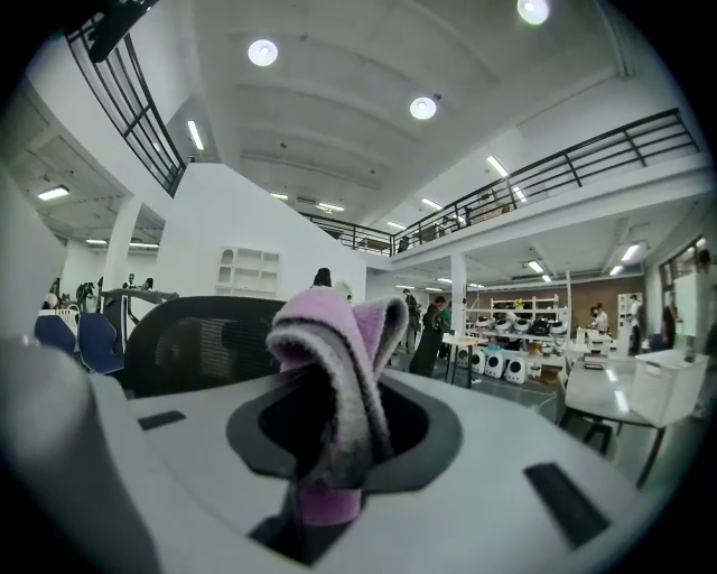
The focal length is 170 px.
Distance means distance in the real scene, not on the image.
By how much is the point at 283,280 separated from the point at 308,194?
5759 mm

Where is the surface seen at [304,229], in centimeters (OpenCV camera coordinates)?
(-84.1, -102.7, 289.9)

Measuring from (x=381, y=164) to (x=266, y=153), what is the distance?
4.04 m

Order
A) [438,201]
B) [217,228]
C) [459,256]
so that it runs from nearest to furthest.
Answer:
1. [217,228]
2. [459,256]
3. [438,201]

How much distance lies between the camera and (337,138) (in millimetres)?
4238

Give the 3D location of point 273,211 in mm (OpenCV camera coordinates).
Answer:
(-1358, -1325, 2696)

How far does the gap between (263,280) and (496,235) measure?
410.8 centimetres

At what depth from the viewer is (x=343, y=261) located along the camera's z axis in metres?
3.18

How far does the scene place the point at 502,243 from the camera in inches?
96.15

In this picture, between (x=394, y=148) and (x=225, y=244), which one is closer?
(x=225, y=244)

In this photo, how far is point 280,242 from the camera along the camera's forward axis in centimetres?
268.3

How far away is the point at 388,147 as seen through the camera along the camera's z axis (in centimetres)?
440.7

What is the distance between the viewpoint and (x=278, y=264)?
2601 millimetres

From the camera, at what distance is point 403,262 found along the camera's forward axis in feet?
16.23

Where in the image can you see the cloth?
[333, 369]

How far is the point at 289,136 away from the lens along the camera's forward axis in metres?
4.07

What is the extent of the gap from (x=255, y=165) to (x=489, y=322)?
331.19 inches

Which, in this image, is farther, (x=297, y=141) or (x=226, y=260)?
(x=297, y=141)
